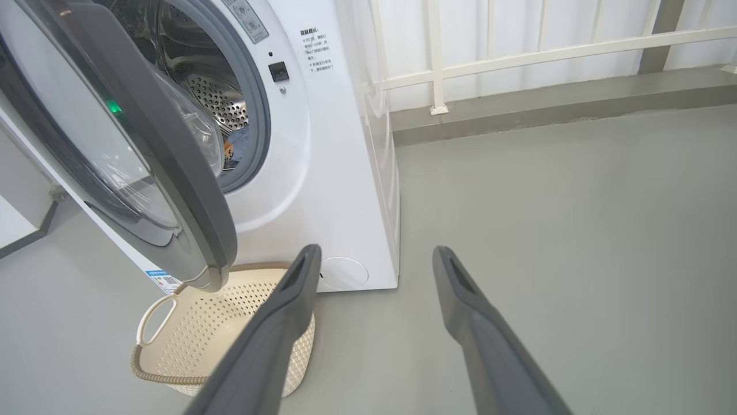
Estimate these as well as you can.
nearer the camera? the white railing @ <517, 57> or the cream basket @ <219, 329>
Answer: the cream basket
How distant is the cream basket @ <219, 329> from the white railing @ <517, 57>? [mm]
Answer: 1296 mm
How far into the scene is the washing machine @ <322, 173>, counting from the camera? [mm]
Answer: 438 mm
What's the depth to point <78, 245>? [mm]
Answer: 1057 mm
